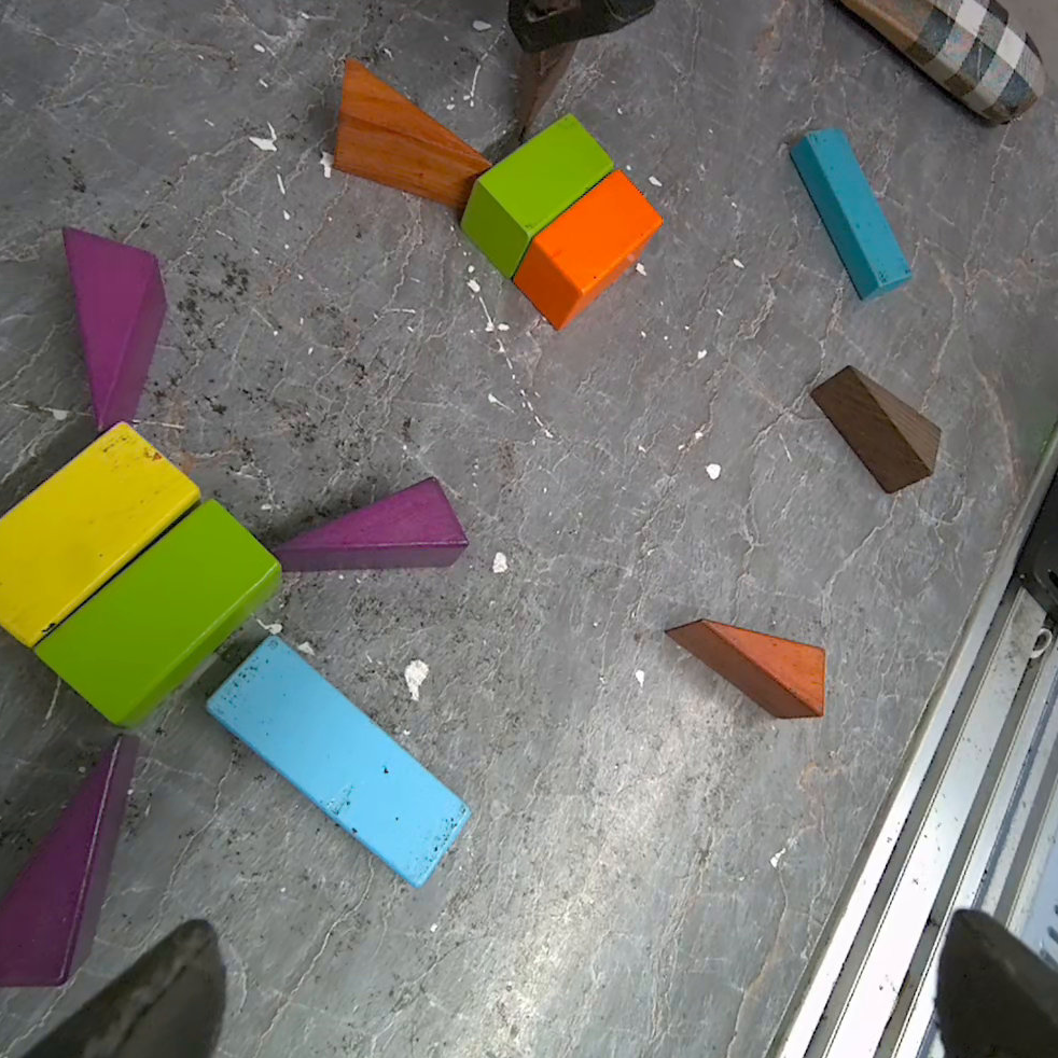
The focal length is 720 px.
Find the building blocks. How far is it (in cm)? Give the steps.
Pixel: (70, 532)
Opposite edges: (34, 490), (111, 577)
Size in pixels = sqrt((111 - 34)^2 + (577 - 490)^2) = 116 px
Real size: about 3.1 cm
Distance = focal length * real size / size in pixels = 720 * 3.1 / 116 = 19.2 cm
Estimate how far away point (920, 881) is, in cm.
32.2
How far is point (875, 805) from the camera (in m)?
0.322
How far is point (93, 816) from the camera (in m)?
0.190
